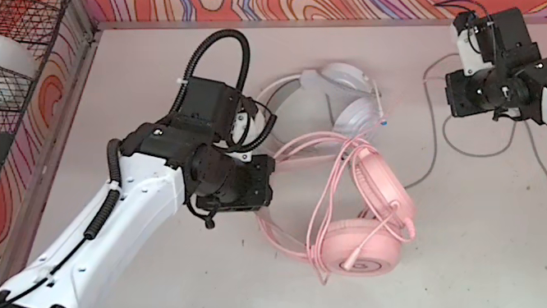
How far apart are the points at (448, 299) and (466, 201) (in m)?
0.171
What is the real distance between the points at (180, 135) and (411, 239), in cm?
30.5
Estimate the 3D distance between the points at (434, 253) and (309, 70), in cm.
38.4
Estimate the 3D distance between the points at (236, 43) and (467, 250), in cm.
48.2
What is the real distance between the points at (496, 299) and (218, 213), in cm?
43.1
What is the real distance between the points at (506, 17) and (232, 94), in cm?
34.8
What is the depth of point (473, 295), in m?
0.882
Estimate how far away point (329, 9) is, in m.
1.268
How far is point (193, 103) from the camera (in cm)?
67.7
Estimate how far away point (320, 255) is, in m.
0.725
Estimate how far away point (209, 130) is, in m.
0.661
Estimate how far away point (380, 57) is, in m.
1.182
